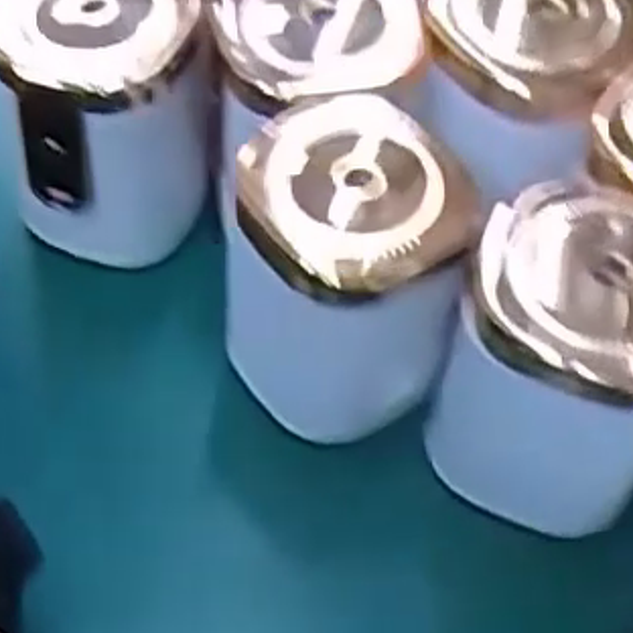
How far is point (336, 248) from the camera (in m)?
0.281
